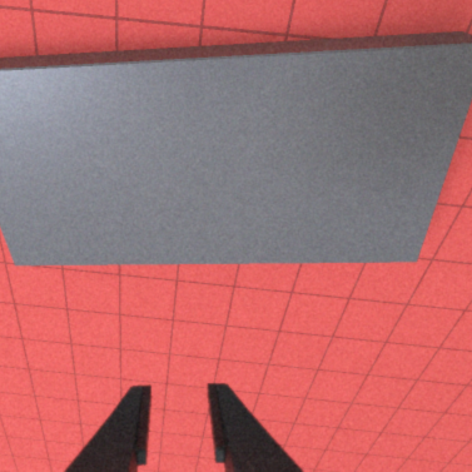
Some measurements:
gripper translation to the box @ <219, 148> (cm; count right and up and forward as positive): (+2.0, +5.3, +10.3)
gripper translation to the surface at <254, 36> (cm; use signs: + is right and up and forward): (+3.6, +10.1, +11.1)
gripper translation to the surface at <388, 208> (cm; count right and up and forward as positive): (+10.5, +2.3, +10.6)
